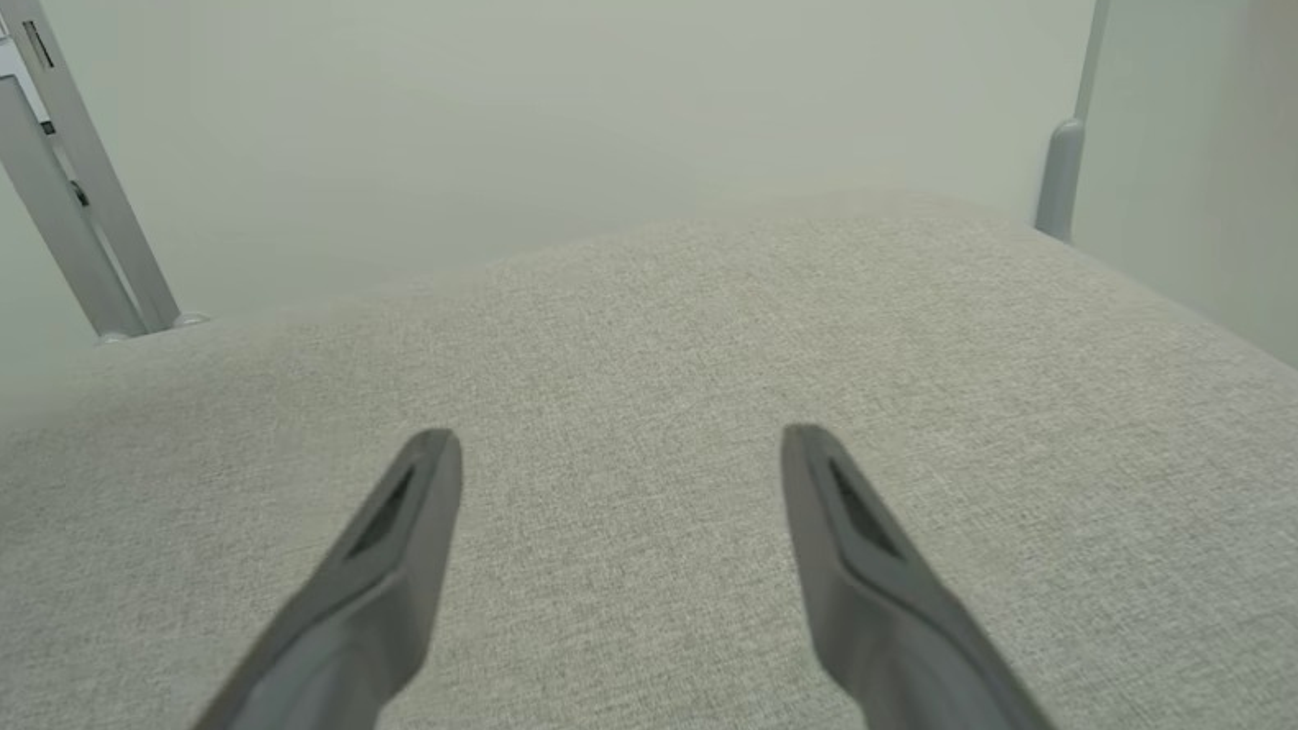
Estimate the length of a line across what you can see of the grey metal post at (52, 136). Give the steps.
Physical span ≈ 8.1 cm
Edge pixels: (0, 162), (89, 118)
Span in the image = √((89 - 0)² + (162 - 118)²) = 99 px
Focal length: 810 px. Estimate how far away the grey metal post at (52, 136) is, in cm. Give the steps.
Depth = focal length × physical span / span in the image = 810 × 8.1 / 99 = 66.3 cm
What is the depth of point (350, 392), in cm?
34.0
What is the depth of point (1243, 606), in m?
0.208
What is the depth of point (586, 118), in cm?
73.1
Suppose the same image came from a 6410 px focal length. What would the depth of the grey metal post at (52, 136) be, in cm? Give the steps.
Depth = focal length × physical span / span in the image = 6410 × 8.1 / 99 = 524.5 cm
